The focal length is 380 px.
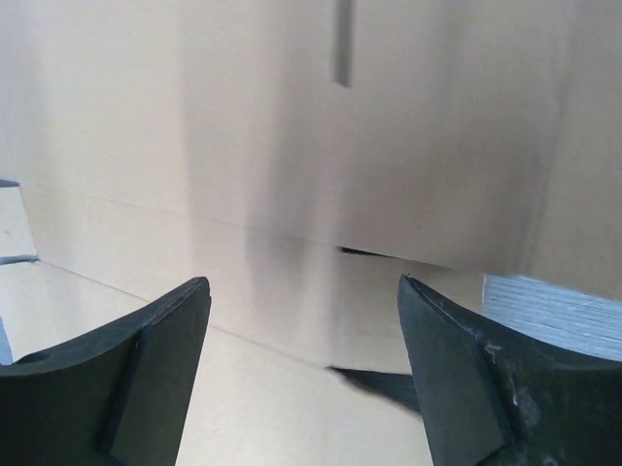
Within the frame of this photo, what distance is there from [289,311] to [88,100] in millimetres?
174

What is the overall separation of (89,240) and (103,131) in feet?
0.260

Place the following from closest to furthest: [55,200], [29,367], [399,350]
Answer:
[29,367]
[399,350]
[55,200]

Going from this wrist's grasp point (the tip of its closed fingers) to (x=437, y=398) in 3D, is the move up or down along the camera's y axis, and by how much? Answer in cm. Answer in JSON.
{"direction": "down", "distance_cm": 2.7}

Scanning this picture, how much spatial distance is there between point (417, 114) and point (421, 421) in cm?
15.9

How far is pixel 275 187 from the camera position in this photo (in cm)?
19.7

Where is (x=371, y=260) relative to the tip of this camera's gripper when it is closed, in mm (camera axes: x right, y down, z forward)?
(35, -6, 39)

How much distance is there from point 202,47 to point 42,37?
116 mm

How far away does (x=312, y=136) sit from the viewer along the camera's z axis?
181mm

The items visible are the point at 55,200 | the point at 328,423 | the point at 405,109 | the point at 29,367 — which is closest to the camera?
the point at 29,367

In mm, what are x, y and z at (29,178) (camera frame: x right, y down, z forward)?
(-197, -42, 269)

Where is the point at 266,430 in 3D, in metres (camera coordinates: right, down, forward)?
(-0.026, 0.129, 0.252)

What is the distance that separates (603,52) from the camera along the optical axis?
0.132 metres

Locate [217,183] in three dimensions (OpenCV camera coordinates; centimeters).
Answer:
(-4.9, -3.0, 20.9)

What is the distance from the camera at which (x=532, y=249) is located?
0.160m

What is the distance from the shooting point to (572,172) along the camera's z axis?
0.146 meters

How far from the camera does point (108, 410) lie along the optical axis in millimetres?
76

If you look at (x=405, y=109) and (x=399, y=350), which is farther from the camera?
(x=399, y=350)

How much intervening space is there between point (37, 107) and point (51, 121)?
1.4 cm

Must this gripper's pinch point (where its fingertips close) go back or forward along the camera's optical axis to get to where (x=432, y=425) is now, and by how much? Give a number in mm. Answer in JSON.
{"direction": "back", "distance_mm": 40}

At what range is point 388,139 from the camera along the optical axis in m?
0.168

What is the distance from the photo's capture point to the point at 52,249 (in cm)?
28.3

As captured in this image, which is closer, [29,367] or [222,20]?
[29,367]

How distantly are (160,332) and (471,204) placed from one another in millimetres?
132

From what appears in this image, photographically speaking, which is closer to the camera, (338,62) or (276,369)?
(338,62)

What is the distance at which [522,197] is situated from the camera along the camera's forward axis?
0.155 meters

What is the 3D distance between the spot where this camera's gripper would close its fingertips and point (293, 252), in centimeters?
5.6
